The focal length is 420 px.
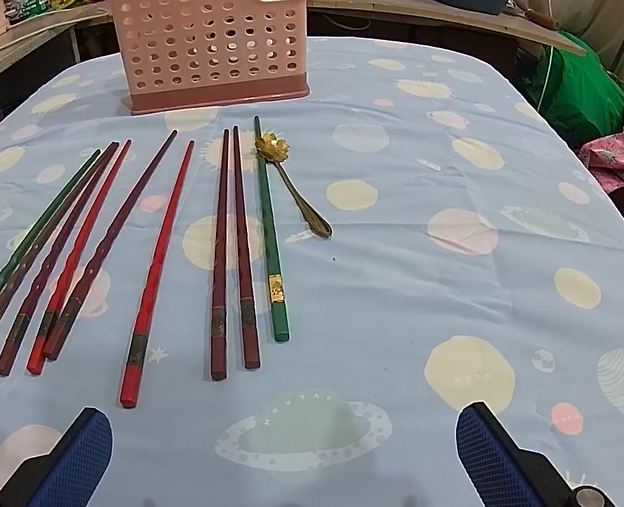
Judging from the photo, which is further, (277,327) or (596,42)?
(596,42)

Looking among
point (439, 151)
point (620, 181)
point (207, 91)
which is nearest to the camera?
point (439, 151)

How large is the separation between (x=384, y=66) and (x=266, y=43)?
0.629 ft

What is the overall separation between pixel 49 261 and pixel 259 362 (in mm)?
160

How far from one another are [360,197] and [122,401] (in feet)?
0.653

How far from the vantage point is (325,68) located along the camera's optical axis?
1.594 feet

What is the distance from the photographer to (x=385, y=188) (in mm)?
300

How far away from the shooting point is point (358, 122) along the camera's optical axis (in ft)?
1.220

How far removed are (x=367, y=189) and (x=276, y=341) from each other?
0.458 feet

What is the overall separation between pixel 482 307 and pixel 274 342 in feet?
0.382

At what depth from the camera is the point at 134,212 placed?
28.0cm

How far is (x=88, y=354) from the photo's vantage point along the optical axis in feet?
0.645

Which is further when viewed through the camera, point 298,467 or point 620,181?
point 620,181

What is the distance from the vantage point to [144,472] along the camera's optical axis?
0.154 m

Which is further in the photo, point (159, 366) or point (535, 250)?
point (535, 250)

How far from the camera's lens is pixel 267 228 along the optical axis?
262mm

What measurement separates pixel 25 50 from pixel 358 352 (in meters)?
0.673

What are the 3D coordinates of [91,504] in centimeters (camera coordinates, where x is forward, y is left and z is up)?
(14.0, 9.3, -10.5)

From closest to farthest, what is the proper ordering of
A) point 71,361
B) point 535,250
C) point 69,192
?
point 71,361 < point 535,250 < point 69,192

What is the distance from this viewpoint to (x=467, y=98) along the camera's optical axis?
441mm

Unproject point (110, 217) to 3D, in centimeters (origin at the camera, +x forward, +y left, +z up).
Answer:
(27.8, 14.2, 2.8)

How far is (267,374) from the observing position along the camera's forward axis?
0.193 metres

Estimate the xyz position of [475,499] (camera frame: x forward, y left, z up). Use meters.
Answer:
(0.149, -0.071, -0.102)
